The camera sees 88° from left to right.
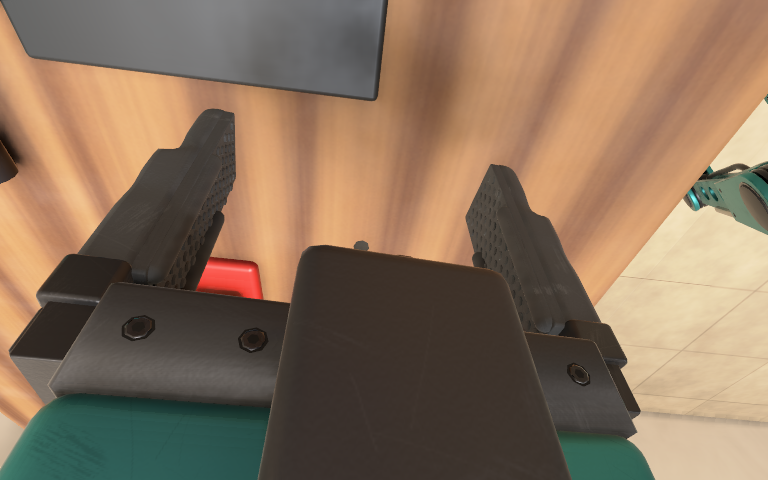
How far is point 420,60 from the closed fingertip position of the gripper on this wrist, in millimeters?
62

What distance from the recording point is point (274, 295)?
30.1cm

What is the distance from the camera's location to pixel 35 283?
302mm

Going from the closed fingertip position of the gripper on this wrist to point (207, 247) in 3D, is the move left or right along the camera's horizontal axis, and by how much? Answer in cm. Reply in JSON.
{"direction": "left", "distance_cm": 4.5}

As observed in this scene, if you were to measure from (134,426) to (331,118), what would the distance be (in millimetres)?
168

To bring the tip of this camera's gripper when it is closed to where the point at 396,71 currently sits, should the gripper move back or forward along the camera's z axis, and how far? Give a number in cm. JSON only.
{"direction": "forward", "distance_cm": 2.5}

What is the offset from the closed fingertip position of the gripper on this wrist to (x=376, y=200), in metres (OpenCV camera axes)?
(0.004, 0.004, 0.078)

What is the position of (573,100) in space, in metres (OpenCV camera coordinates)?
(0.089, -0.065, 0.187)

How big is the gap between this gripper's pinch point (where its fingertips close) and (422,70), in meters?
0.061

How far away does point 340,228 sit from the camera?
0.250 meters

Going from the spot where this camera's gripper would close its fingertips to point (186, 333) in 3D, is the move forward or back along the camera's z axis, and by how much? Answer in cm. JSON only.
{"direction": "back", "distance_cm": 9.1}

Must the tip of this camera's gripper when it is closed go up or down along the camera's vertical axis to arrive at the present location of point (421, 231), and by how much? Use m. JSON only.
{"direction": "down", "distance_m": 0.022}

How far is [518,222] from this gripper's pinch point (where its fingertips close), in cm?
6.2

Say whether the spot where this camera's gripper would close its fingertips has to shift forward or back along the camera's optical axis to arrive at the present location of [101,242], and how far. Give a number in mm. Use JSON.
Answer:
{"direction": "back", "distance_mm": 70}

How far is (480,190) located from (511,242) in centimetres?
4.2

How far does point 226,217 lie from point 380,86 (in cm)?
12.7

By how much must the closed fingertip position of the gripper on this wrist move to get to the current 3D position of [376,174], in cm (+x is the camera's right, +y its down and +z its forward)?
(0.4, -0.9, 6.5)

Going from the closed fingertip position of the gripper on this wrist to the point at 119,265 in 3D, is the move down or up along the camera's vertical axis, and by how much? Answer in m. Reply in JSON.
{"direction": "down", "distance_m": 0.032}

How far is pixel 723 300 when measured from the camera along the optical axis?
5.241 feet

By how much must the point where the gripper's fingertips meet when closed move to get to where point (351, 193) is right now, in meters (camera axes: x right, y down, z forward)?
(-0.010, 0.000, 0.075)
